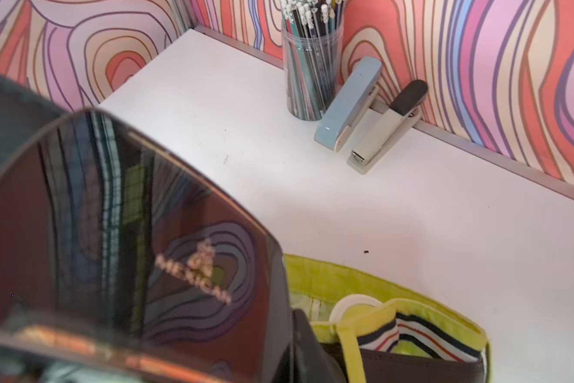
Input: Where is the grey stapler seen at (386,130) left-right relative to the gripper fingers, and how far? Reply in plain English.
Output: The lateral move that lines the hand up with the grey stapler seen at (386,130) is 6.9in right.
Input: What's the sideways correction so the jaws line up with the blue stapler seen at (350,103)? Reply in plain English.
Output: The sideways correction needed to align the end effector with the blue stapler seen at (350,103) is 5.0in right.
Input: how far ahead of the gripper tips is the blue stapler seen at (350,103) along its axis
Reply in plain English.
Output: Moving straight along its axis, the tool tip reaches the level of the blue stapler seen at (350,103) after 14.4in.
